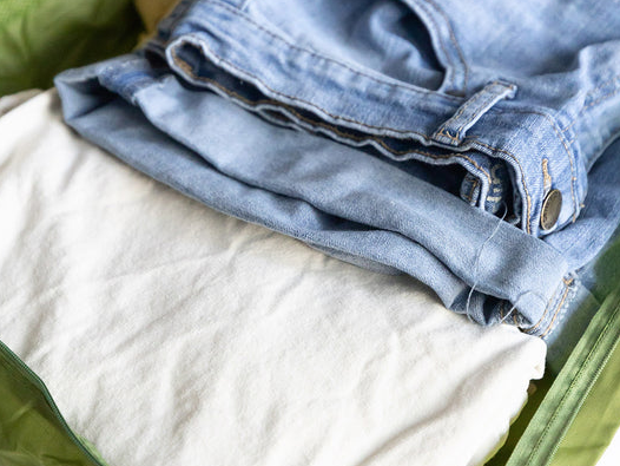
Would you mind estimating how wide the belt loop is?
10 millimetres
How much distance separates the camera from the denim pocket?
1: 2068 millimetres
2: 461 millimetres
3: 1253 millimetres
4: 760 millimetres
4
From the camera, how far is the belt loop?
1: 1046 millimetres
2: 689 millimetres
2
